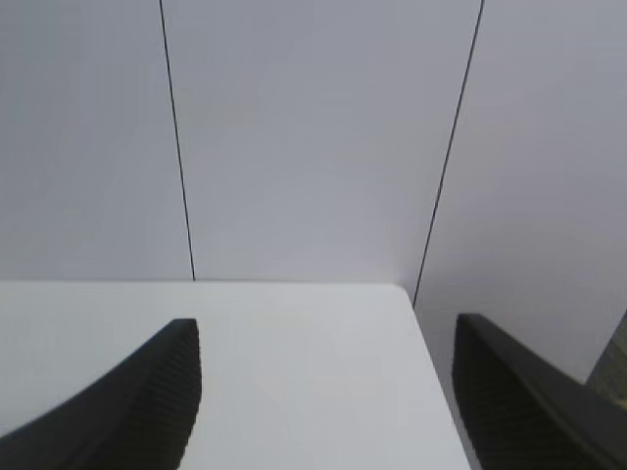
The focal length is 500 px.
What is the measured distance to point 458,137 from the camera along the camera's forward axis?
0.804 meters

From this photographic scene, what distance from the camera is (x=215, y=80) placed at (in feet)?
2.439

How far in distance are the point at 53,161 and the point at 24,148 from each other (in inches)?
1.68

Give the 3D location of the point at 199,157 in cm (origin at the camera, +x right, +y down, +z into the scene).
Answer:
(-18.6, -10.7, 79.9)

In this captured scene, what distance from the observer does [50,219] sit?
834 mm

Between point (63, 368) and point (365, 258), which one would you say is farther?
point (365, 258)

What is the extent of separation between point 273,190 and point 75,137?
312 millimetres

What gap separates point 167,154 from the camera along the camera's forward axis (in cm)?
79.4

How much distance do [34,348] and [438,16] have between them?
0.751 m

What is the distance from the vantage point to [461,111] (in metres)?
0.785

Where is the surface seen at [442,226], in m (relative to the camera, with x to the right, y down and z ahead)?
(0.220, 0.005, 0.879)

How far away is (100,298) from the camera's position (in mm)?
863

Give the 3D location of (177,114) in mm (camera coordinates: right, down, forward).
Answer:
(-210, -167, 764)

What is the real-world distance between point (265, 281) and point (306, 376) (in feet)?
0.818

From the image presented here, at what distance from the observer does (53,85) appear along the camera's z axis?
73.6 cm

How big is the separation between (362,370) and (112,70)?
0.568m

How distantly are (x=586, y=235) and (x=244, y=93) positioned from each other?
64.4 cm

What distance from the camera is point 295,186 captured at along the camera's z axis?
0.833 meters

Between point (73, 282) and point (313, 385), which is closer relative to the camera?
point (313, 385)

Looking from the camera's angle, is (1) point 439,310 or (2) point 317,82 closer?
(2) point 317,82

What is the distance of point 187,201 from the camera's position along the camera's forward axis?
83.5 centimetres
